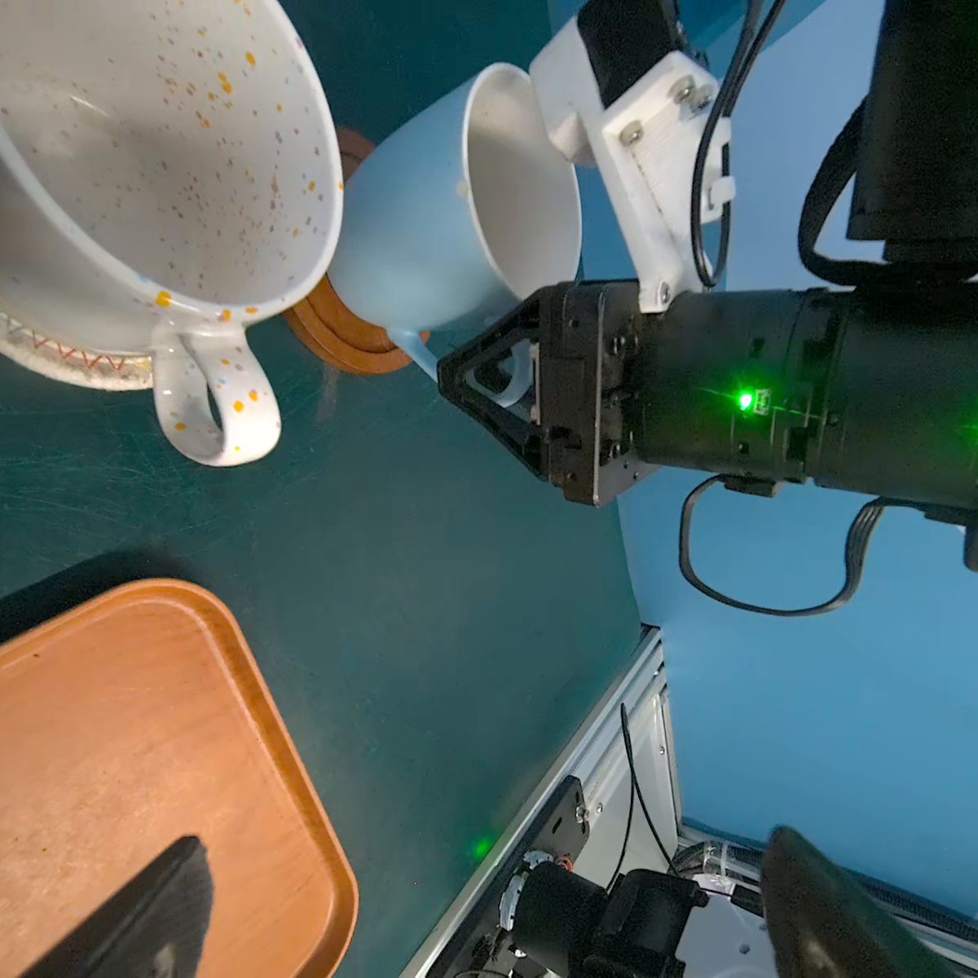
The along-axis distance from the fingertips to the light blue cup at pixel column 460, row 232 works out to 16 centimeters.
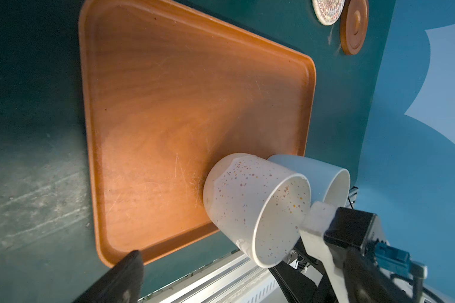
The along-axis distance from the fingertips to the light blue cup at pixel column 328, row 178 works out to 13 centimeters.
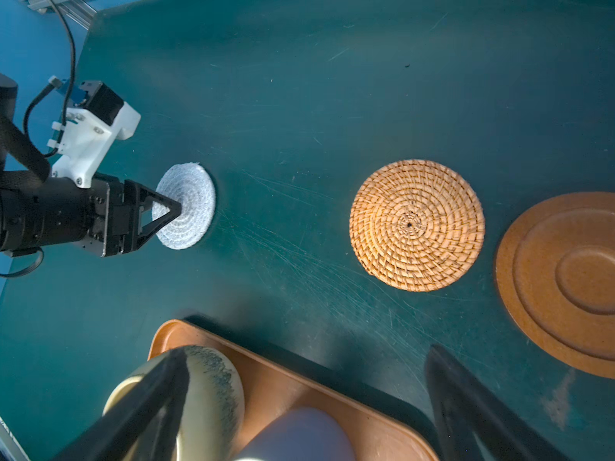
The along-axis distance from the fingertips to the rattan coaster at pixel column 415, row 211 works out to 14 centimeters.
